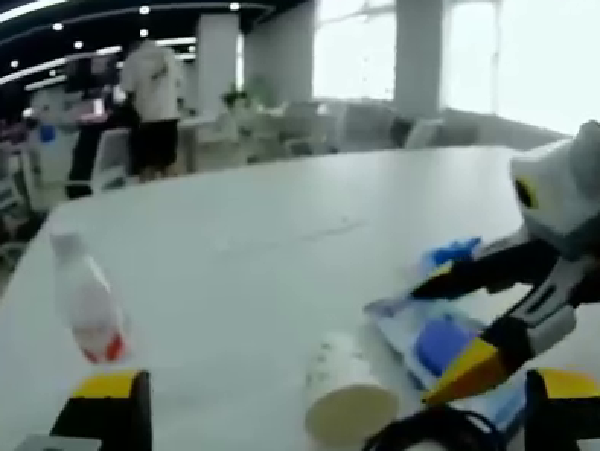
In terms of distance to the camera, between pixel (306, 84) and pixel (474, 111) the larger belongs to pixel (306, 84).
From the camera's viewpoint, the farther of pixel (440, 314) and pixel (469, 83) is pixel (469, 83).
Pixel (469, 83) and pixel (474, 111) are 0.9ft apart.
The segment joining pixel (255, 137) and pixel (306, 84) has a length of 6.2ft.
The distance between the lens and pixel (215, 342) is 1.1ft.
